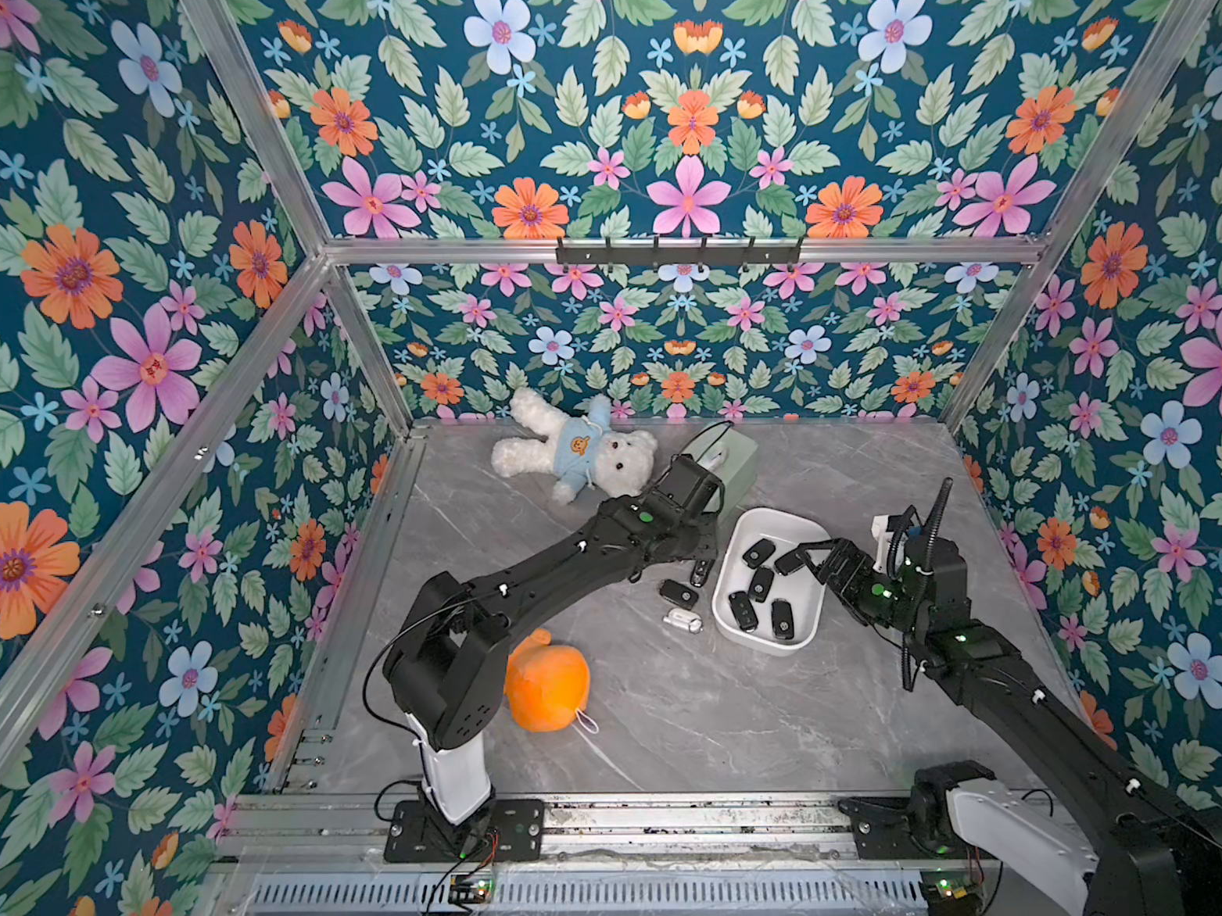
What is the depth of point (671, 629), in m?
0.93
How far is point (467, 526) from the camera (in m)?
1.06
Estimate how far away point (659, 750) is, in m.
0.82
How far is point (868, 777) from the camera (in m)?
0.80
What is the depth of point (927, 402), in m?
1.23
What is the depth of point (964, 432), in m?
1.23
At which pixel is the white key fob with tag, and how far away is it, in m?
(679, 617), 0.937 m
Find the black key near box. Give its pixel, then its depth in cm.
(744, 606), 94.1 cm
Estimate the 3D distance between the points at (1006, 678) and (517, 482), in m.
0.85
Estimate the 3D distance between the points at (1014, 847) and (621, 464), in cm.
74.3
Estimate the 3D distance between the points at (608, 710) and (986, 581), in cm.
67.8
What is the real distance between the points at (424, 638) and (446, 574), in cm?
5.5
